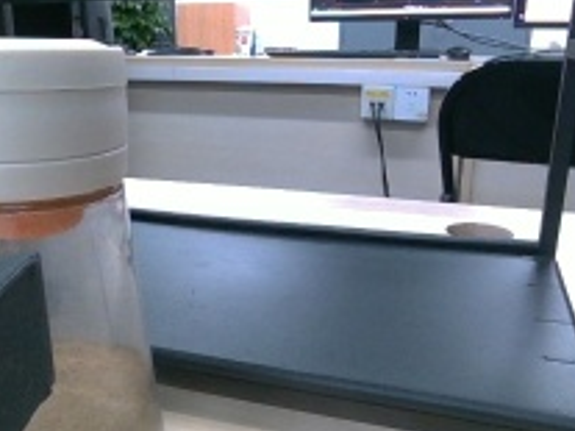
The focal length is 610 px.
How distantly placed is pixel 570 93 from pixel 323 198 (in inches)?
12.58

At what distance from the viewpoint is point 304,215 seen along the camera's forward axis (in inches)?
23.71

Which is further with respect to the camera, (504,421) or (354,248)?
(354,248)

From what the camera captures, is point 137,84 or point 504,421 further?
point 137,84

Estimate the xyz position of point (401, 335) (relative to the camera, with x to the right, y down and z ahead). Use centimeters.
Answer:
(6.2, 6.5, 32.8)

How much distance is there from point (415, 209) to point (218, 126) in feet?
3.929

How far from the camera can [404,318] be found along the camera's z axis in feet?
1.141

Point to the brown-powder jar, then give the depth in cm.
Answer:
(101, 404), 19.6 cm

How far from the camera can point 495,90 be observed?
3.226 feet

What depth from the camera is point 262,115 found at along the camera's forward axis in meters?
1.714

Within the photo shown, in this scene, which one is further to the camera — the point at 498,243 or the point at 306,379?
the point at 498,243

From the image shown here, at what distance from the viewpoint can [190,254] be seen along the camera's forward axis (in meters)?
0.446

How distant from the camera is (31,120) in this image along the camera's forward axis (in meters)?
0.164

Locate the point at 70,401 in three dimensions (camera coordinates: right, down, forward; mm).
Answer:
(-69, 59, 189)

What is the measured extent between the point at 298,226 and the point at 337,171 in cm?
122.8

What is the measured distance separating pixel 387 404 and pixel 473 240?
242 millimetres

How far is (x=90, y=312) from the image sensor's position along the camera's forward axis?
189mm

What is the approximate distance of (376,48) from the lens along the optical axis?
6.788 feet
